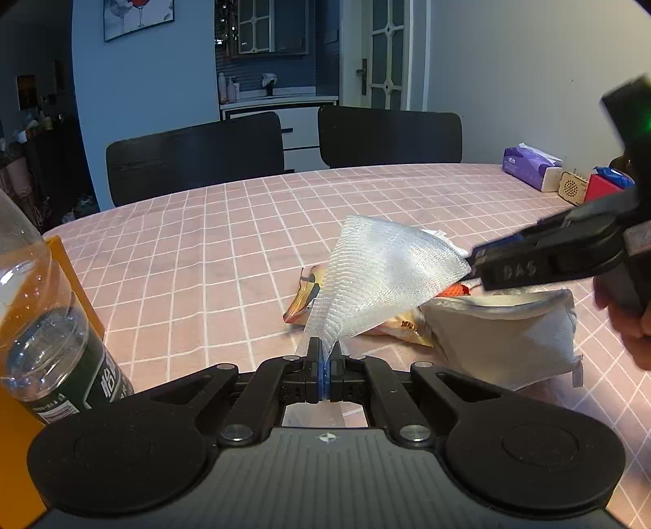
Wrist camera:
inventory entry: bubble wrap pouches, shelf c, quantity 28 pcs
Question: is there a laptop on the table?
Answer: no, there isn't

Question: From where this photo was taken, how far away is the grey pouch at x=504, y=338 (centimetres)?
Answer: The camera sees the grey pouch at x=504, y=338 at a depth of 17.3 centimeters.

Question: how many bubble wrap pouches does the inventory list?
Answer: 28 pcs

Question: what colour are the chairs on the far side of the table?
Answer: black

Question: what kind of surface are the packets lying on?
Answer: they're on a table with a pink cover marked with a white grid.

